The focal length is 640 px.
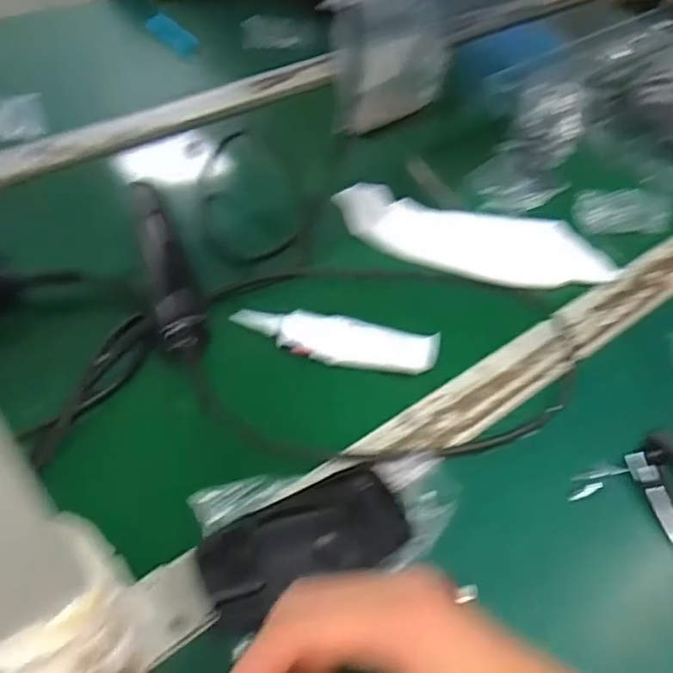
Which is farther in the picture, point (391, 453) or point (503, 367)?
point (503, 367)

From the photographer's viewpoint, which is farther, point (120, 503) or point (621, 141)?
point (621, 141)

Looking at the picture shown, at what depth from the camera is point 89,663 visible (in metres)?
0.266

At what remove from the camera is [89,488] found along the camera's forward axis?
40.7 centimetres

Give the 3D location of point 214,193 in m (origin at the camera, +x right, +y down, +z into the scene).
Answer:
(-0.113, -0.133, 0.590)

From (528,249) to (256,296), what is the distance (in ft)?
0.780

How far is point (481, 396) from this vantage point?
44.4 centimetres

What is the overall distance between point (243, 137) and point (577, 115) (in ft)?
1.158

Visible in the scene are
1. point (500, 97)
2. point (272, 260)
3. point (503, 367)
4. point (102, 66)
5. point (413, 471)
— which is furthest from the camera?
point (102, 66)

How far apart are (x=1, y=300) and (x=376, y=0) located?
45.4cm

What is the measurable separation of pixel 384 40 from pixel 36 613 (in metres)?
0.603

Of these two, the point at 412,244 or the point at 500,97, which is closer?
the point at 412,244

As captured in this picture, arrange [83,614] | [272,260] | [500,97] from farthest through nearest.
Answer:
[500,97], [272,260], [83,614]

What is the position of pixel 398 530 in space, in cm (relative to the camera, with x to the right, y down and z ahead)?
(3.6, 11.1, 36.3)

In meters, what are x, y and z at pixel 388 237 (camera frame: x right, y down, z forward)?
(0.045, -0.085, 0.550)

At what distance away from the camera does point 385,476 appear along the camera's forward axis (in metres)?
0.386

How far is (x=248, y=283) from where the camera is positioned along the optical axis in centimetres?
51.9

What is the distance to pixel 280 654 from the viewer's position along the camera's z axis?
0.239 m

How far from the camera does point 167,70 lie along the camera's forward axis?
0.989 m

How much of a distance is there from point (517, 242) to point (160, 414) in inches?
12.97

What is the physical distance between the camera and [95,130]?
2.070ft

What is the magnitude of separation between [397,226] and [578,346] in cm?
18.5

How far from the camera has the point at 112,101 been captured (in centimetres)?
96.4
